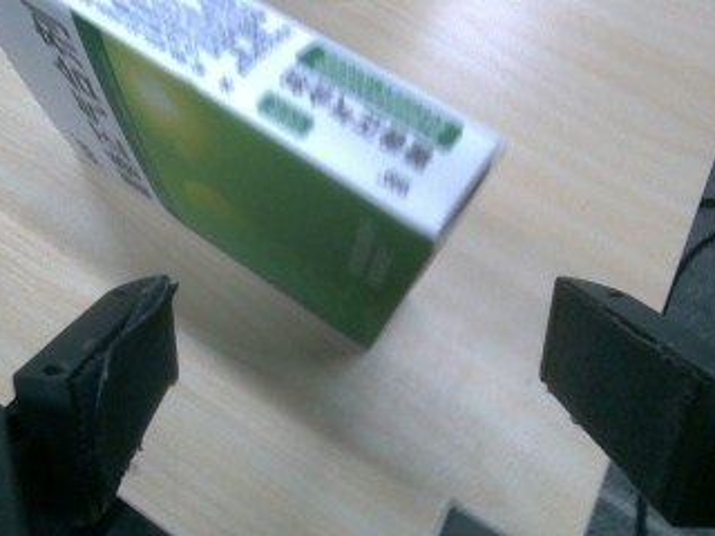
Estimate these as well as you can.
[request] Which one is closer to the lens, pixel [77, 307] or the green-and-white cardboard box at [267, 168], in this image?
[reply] The green-and-white cardboard box at [267, 168].
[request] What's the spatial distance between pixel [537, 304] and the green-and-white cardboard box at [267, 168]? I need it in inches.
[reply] 5.2 in.
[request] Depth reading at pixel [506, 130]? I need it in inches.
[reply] 8.8 in.
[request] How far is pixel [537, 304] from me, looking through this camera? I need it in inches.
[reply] 7.6 in.
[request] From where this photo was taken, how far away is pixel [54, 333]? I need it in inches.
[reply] 6.5 in.
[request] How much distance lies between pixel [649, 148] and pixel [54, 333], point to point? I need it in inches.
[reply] 10.2 in.
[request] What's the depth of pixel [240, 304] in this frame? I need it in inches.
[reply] 7.0 in.
